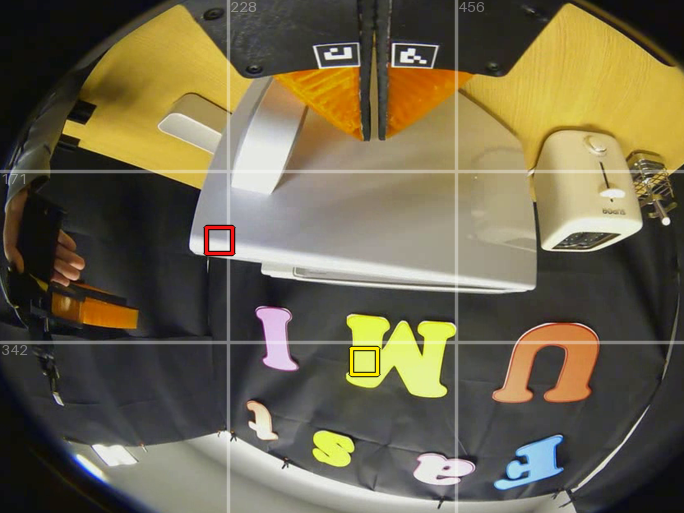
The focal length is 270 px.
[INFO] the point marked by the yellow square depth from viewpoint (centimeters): 77.7
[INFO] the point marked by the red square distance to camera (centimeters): 11.9
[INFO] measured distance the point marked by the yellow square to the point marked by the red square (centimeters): 77.6
